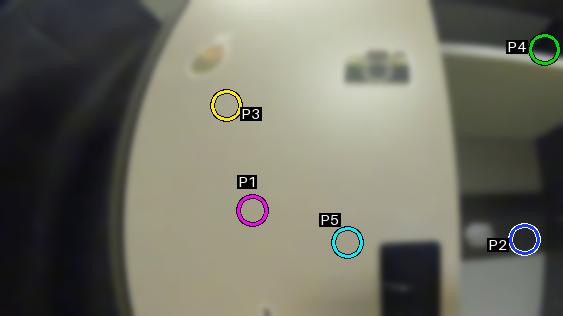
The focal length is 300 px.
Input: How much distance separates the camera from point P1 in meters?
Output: 0.182
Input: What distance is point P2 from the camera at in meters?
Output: 0.331
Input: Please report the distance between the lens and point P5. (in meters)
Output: 0.158
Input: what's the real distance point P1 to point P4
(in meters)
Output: 0.487
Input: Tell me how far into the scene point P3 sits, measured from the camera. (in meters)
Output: 0.213
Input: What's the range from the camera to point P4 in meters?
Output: 0.292
